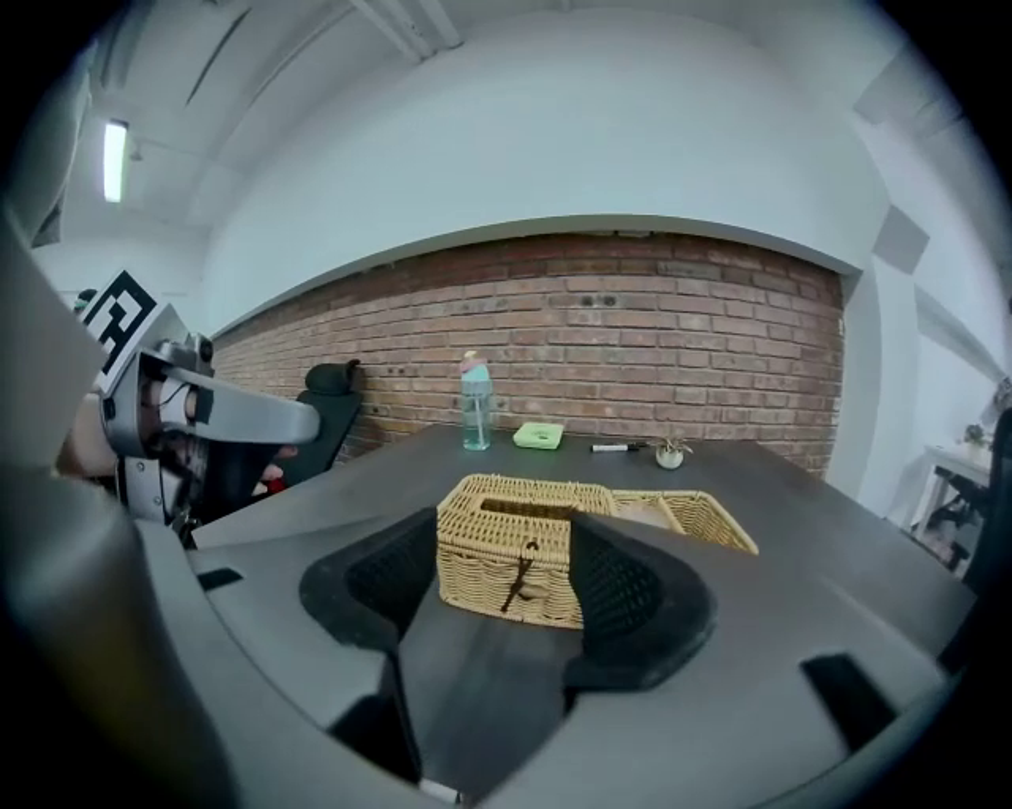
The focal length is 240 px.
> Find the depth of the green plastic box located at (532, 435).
685 mm.
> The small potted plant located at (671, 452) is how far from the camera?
479 mm.
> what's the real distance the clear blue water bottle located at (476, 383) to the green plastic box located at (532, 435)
221 mm.
